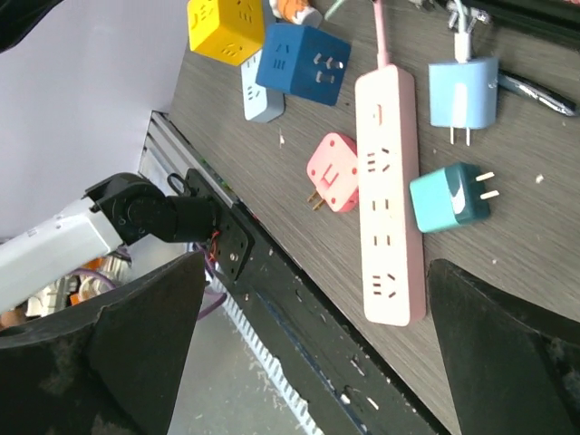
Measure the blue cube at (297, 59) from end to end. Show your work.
Real size ~ 7.9 cm
Edges: (263, 50), (344, 72)
Size in pixels = sqrt((344 - 263)**2 + (72 - 50)**2) = 84 px
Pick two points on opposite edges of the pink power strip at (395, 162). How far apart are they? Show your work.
Real size ~ 4.7 cm
Edges: (359, 164), (418, 161)
Size in pixels = sqrt((418 - 359)**2 + (164 - 161)**2) = 59 px
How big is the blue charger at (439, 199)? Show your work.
Real size ~ 5.1 cm
Edges: (412, 206), (485, 188)
Size in pixels = sqrt((485 - 412)**2 + (206 - 188)**2) = 75 px
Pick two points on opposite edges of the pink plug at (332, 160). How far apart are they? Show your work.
Real size ~ 7.1 cm
Edges: (332, 133), (332, 209)
Size in pixels = 209 - 133 = 76 px
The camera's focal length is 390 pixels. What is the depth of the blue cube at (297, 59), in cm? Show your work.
Distance from the camera = focal length * real size / size in pixels = 390 * 7.9 / 84 = 36.7 cm
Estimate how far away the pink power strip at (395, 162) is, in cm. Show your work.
Distance from the camera = focal length * real size / size in pixels = 390 * 4.7 / 59 = 31.1 cm
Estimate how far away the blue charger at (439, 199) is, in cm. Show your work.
Distance from the camera = focal length * real size / size in pixels = 390 * 5.1 / 75 = 26.5 cm
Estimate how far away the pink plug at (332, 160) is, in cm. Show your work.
Distance from the camera = focal length * real size / size in pixels = 390 * 7.1 / 76 = 36.4 cm
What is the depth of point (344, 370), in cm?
37.1
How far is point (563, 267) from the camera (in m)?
0.241
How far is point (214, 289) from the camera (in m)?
0.548
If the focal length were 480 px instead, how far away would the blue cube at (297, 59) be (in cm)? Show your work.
Distance from the camera = focal length * real size / size in pixels = 480 * 7.9 / 84 = 45.1 cm
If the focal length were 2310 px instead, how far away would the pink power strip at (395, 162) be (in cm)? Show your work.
Distance from the camera = focal length * real size / size in pixels = 2310 * 4.7 / 59 = 184.0 cm
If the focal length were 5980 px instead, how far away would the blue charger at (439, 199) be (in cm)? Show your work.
Distance from the camera = focal length * real size / size in pixels = 5980 * 5.1 / 75 = 406.6 cm
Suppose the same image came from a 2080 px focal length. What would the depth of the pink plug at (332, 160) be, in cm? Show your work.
Distance from the camera = focal length * real size / size in pixels = 2080 * 7.1 / 76 = 194.3 cm
